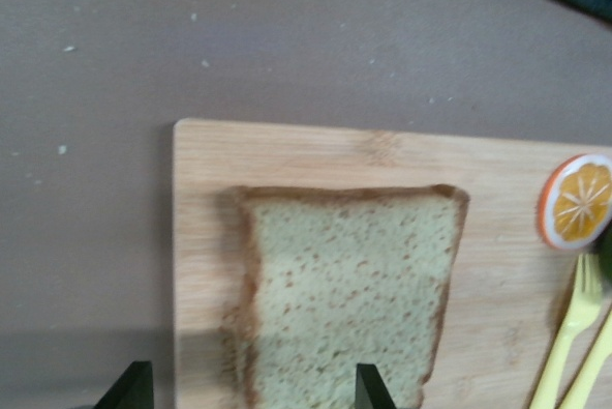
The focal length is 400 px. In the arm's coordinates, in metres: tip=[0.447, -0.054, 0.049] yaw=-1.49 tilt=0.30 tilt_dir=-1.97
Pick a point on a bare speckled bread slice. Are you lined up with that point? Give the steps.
Bare speckled bread slice: at (348, 308)
Going straight down, the gripper lands at: (245, 346)
Offset right in the image ≈ 0.051 m
Offset up in the image ≈ 0.013 m
Image right, in the arm's axes = (cos(yaw), sin(yaw)) = (cos(-1.49), sin(-1.49)) = (0.081, -0.997)
Image up, in the arm's axes = (-sin(yaw), cos(yaw)) = (0.997, 0.081)
Move = offset right × image right + offset up × image up = 0.051 × (0.081, -0.997) + 0.013 × (0.997, 0.081) = (0.017, -0.050) m
Goal = tip + move = (0.447, -0.054) + (0.017, -0.050) = (0.464, -0.104) m
Length of the move = √(0.017² + (-0.050)²) = 0.053 m
Lined up (within 0.02 m)? 0.053 ≥ 0.02, so no
